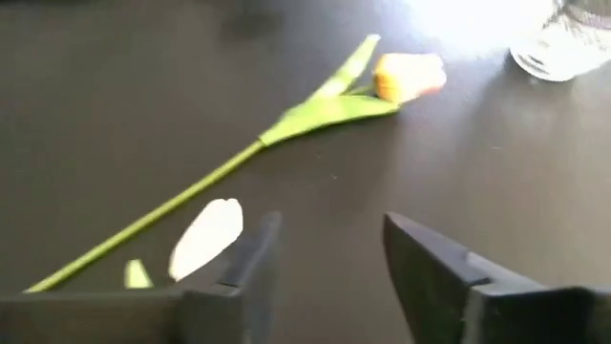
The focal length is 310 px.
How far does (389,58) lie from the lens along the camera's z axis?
223mm

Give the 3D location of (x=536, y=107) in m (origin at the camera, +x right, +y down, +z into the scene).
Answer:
(0.180, -0.052, 0.246)

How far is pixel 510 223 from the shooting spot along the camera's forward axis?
7.85 inches

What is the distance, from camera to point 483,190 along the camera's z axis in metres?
0.210

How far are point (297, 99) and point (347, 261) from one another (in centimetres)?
13.0

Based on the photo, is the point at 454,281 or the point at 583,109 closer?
the point at 454,281

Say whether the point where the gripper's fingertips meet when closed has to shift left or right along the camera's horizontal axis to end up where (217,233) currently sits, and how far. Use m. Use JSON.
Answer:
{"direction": "left", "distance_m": 0.061}

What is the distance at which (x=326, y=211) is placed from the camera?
0.201 metres

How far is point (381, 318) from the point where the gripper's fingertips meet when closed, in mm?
93

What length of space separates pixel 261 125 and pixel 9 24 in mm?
270

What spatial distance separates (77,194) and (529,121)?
331mm

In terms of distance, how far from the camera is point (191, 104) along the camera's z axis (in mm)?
242

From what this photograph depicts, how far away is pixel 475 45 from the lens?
27.9 centimetres

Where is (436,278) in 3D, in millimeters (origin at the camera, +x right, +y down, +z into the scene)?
(29, 24, 72)

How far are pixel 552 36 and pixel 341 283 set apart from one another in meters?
0.230

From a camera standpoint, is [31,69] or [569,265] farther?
[31,69]

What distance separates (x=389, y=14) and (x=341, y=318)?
273mm

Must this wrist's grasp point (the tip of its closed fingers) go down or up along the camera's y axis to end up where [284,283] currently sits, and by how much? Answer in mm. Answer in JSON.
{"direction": "down", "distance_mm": 46}

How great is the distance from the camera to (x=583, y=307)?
0.039m

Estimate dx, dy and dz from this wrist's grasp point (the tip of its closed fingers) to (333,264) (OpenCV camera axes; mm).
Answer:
(3, 36, 76)

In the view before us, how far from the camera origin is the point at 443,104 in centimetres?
24.5

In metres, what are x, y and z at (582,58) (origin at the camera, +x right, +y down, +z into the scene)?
(0.201, -0.085, 0.228)

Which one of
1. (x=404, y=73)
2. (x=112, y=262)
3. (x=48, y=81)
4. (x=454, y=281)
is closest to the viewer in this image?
(x=454, y=281)

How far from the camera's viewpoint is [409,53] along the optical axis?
27.2 centimetres

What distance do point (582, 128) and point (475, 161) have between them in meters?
0.096

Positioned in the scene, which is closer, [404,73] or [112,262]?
[112,262]

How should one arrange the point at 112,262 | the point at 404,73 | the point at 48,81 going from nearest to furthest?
1. the point at 112,262
2. the point at 404,73
3. the point at 48,81
